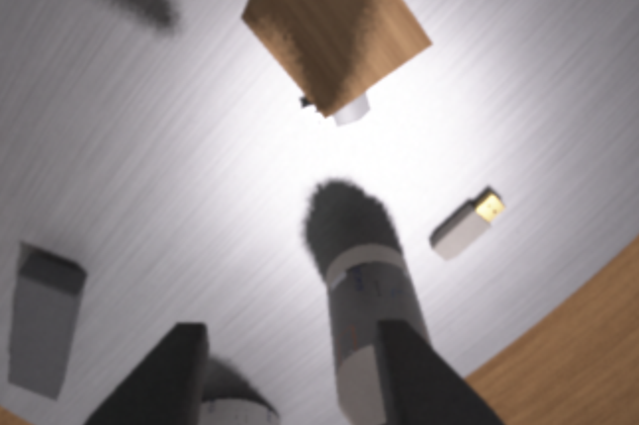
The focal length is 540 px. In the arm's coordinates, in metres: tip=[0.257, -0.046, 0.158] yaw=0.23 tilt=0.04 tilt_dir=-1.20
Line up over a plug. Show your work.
Plug: at (339, 119)
Spot straight below the gripper: (287, 140)
Offset right in the image ~ 0.023 m
Offset up in the image ~ 0.015 m
Image right, in the arm's axes = (cos(yaw), sin(yaw)) = (cos(0.23), sin(0.23)) = (0.974, 0.228)
Image up, in the arm's axes = (-sin(yaw), cos(yaw)) = (-0.228, 0.974)
Move = offset right * image right + offset up * image up = 0.023 * (0.974, 0.228) + 0.015 * (-0.228, 0.974) = (0.019, 0.020) m
Target = tip + move = (0.257, -0.046) + (0.019, 0.020) = (0.276, -0.026) m
Length of the move = sqrt(0.019**2 + 0.020**2) = 0.028 m
Lined up to begin with (within 0.02 m)? 0.028 >= 0.02, so no
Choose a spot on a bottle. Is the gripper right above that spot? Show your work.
Bottle: at (353, 315)
Spot straight below the gripper: (287, 140)
Offset right in the image ~ 0.028 m
Offset up in the image ~ -0.064 m
Image right, in the arm's axes = (cos(yaw), sin(yaw)) = (cos(0.23), sin(0.23)) = (0.974, 0.228)
Image up, in the arm's axes = (-sin(yaw), cos(yaw)) = (-0.228, 0.974)
Move = offset right * image right + offset up * image up = 0.028 * (0.974, 0.228) + (-0.064) * (-0.228, 0.974) = (0.042, -0.056) m
Target = tip + move = (0.257, -0.046) + (0.042, -0.056) = (0.299, -0.102) m
Length of the move = sqrt(0.042**2 + (-0.056)**2) = 0.070 m
Lined up (within 0.02 m)? 0.070 >= 0.02, so no
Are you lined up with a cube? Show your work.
Cube: at (335, 22)
Spot straight below the gripper: (287, 140)
Offset right in the image ~ 0.017 m
Offset up in the image ~ 0.065 m
Image right, in the arm's axes = (cos(yaw), sin(yaw)) = (cos(0.23), sin(0.23)) = (0.974, 0.228)
Image up, in the arm's axes = (-sin(yaw), cos(yaw)) = (-0.228, 0.974)
Move = offset right * image right + offset up * image up = 0.017 * (0.974, 0.228) + 0.065 * (-0.228, 0.974) = (0.002, 0.067) m
Target = tip + move = (0.257, -0.046) + (0.002, 0.067) = (0.259, 0.021) m
Length of the move = sqrt(0.002**2 + 0.067**2) = 0.067 m
Lined up (within 0.02 m)? 0.067 >= 0.02, so no
